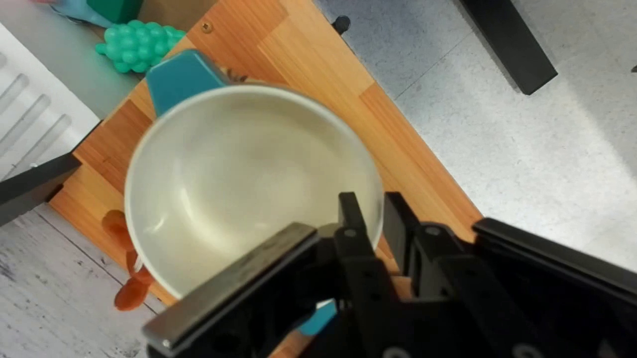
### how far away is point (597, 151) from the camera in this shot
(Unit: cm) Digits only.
87.0

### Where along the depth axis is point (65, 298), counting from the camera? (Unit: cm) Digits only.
24.1

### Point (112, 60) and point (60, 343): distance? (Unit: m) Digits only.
0.221

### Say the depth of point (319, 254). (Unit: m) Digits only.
0.119

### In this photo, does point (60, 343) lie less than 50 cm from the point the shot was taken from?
yep

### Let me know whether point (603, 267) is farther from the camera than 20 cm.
nope

